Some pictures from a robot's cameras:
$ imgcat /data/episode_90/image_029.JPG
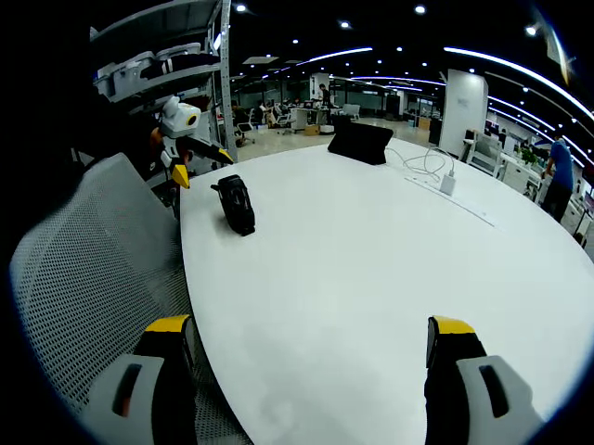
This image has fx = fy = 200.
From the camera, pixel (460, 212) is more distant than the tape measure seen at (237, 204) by 0.057 m.
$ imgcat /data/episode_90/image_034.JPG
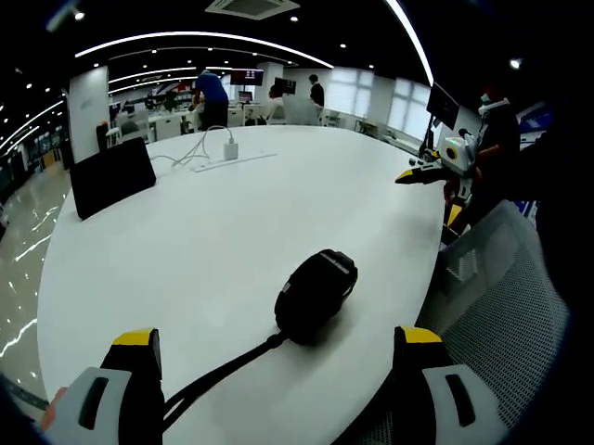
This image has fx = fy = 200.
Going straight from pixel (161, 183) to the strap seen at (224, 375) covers 0.459 m.
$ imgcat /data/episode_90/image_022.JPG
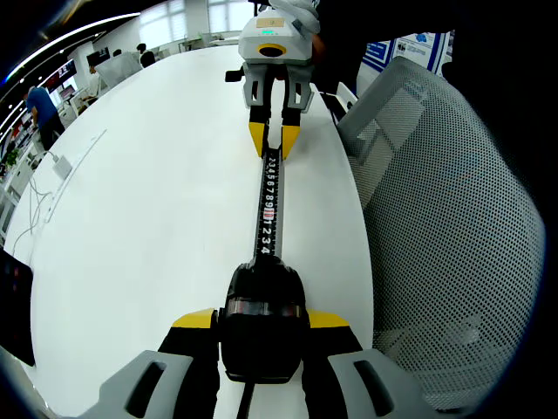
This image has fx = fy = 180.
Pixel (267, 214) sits 0.200 m from the camera.
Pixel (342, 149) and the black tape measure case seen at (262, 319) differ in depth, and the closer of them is the black tape measure case seen at (262, 319).
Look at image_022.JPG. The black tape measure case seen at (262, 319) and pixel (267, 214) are 0.132 m apart.
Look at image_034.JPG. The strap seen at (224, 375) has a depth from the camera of 0.145 m.
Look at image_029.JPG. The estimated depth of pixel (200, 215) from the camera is 0.387 m.
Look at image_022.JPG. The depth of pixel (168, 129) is 0.285 m.
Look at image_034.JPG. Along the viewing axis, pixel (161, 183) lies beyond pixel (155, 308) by 0.233 m.
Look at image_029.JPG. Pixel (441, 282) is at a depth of 0.223 m.
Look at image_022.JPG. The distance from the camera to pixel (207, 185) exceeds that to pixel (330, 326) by 0.138 m.
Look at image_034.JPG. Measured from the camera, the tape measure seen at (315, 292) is 0.153 m away.
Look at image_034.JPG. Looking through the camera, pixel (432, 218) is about 0.465 m away.
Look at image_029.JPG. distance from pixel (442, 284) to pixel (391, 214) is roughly 0.180 m
